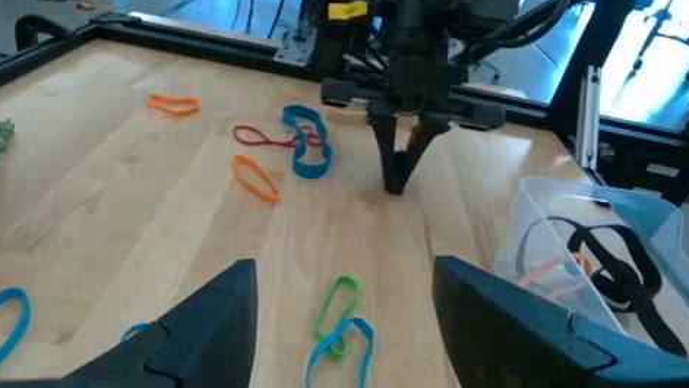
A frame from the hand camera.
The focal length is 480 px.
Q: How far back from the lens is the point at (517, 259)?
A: 0.402 m
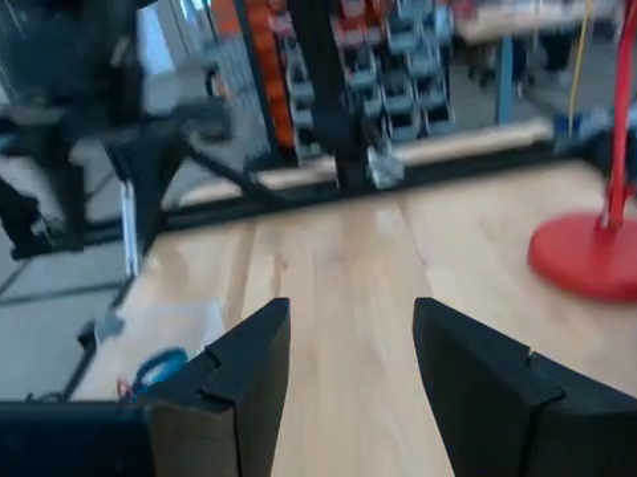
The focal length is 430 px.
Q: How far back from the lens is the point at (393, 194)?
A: 0.722 m
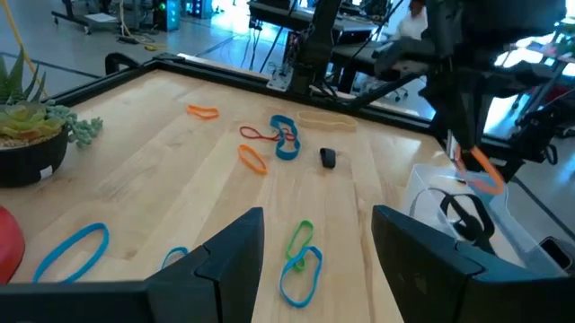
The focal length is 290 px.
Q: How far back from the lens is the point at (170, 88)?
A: 0.625 m
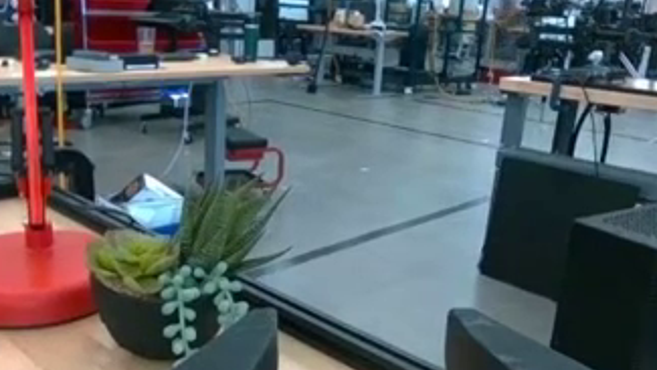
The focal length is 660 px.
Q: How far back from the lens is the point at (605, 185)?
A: 2.416 m
